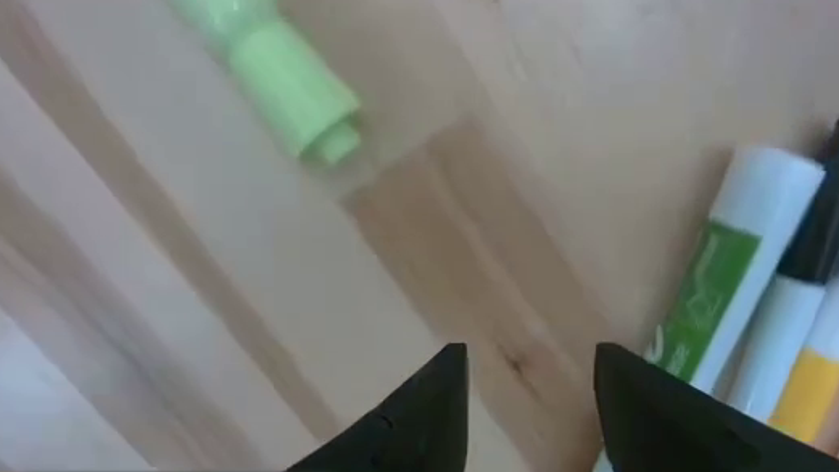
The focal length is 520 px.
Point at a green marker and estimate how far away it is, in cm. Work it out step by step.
Position in the image: (306, 103)
Edges: (237, 79), (298, 32)
Span in the image = √((298 - 237)² + (79 - 32)²) = 77 px
Physical span ≈ 1.6 cm
Distance from the camera = focal length × physical span / span in the image = 520 × 1.6 / 77 = 10.8 cm
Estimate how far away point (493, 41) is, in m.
0.116
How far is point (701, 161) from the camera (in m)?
0.123
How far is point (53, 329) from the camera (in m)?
0.133
